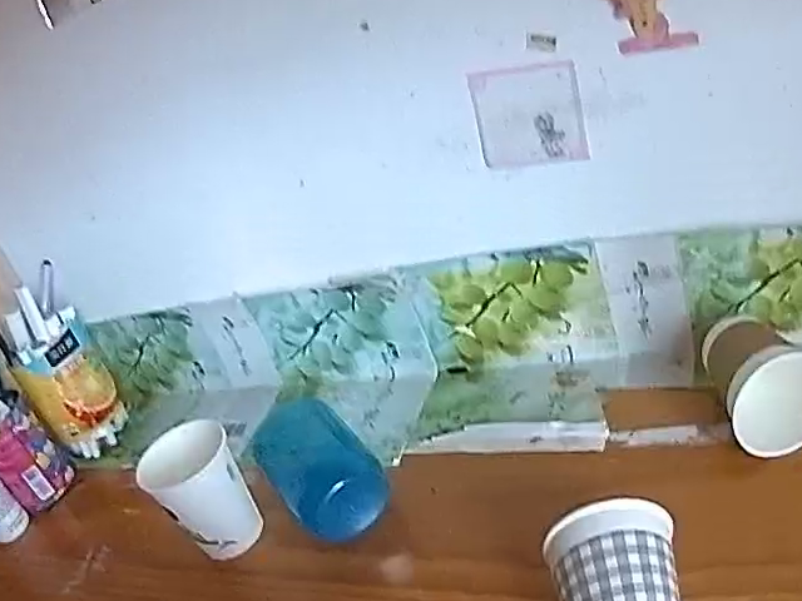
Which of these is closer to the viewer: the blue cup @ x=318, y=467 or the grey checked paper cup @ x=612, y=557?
grey checked paper cup
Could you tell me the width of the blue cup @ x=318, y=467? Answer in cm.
6.7
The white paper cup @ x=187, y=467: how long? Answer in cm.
10.3
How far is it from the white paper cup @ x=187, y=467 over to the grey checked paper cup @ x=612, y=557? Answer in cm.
31.7
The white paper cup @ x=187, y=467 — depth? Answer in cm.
54.0
